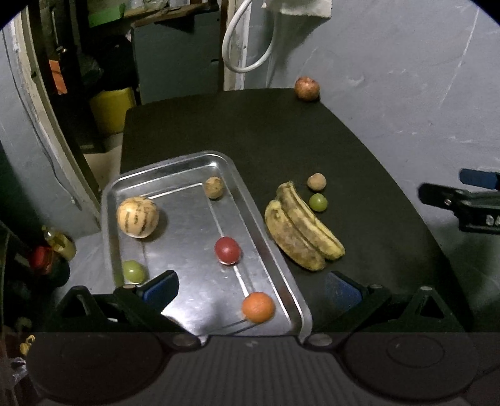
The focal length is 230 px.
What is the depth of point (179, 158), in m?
0.34
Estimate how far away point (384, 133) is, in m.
0.39
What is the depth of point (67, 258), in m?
0.93
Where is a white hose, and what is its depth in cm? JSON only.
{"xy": [226, 51], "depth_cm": 52.7}
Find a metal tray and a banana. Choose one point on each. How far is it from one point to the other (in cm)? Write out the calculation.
Metal tray: pixel (212, 289), depth ≈ 25.1 cm
Banana: pixel (283, 231), depth ≈ 26.6 cm
Difference across the image ≈ 10.5 cm
Depth difference = 26.6 − 25.1 = 1.5 cm
Straight-line distance = √(difference across the image² + depth difference²) = √(10.5² + 1.5²) = 10.6 cm
